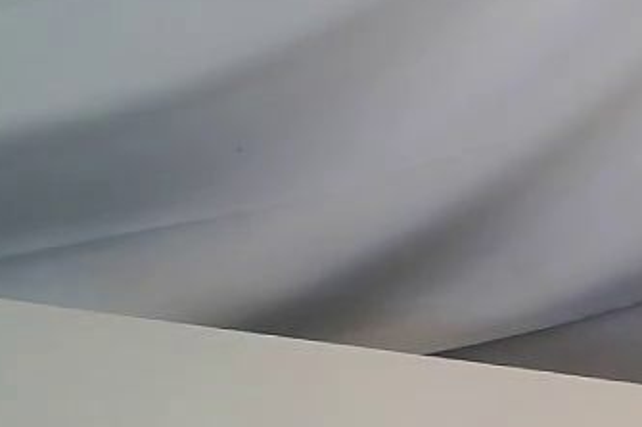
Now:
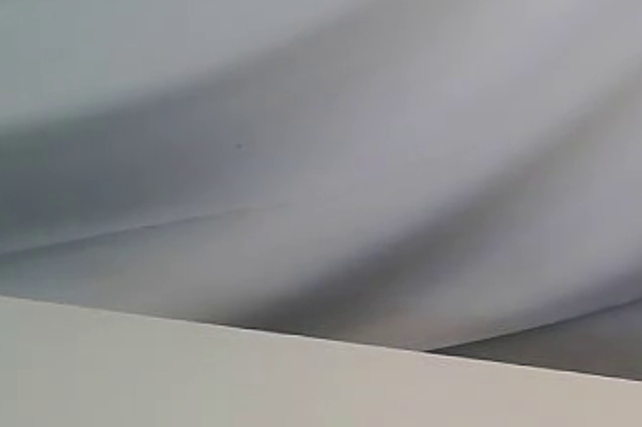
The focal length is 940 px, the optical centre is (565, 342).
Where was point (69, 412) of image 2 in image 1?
[71, 415]
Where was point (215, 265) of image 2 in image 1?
[216, 268]
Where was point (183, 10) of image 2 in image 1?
[184, 13]
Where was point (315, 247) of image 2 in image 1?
[316, 250]
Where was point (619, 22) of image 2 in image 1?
[620, 25]
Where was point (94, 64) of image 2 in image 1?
[96, 67]
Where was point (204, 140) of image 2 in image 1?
[205, 143]
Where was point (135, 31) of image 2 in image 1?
[136, 34]
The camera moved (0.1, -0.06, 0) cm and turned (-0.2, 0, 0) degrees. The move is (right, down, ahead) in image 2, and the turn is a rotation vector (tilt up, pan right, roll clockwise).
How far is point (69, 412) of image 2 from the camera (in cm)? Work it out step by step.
Match in image 1: (71, 415)
Lens distortion: small
Without the rotation = (71, 415) rotated by (0.2, 0, 0) degrees = (71, 412)
Shift in x = 71 - 69 = 2 px, too small to triangulate
Depth by eye ≈ 53.7 cm
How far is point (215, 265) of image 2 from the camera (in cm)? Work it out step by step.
Match in image 1: (216, 268)
Lens distortion: small
Without the rotation = (216, 268) rotated by (0.2, 0, 0) degrees = (216, 265)
Shift in x = 216 - 215 = 1 px, too small to triangulate
Depth by eye ≈ 88.1 cm
